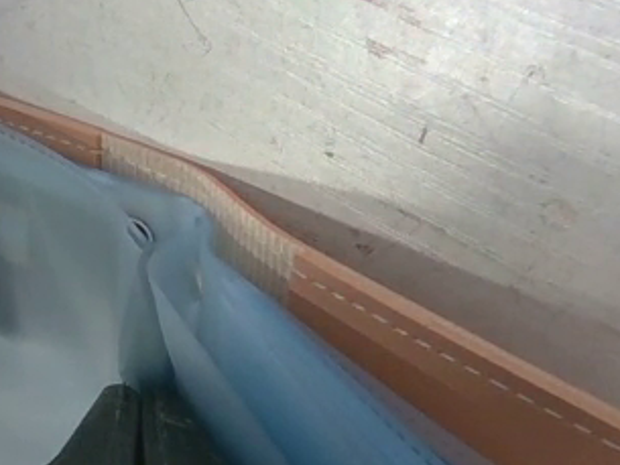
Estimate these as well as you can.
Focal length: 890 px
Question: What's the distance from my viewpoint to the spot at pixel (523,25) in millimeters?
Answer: ~99 mm

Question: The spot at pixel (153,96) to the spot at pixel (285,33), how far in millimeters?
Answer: ~25 mm

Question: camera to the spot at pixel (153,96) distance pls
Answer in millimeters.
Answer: ~128 mm

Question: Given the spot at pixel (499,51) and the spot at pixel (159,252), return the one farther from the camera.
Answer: The spot at pixel (159,252)

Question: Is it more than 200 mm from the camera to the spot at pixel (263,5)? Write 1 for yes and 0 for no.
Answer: 0

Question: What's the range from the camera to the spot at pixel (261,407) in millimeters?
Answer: ~118 mm

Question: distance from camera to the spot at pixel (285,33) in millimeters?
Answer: ~114 mm

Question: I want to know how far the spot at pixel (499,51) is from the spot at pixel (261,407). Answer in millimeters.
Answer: ~53 mm

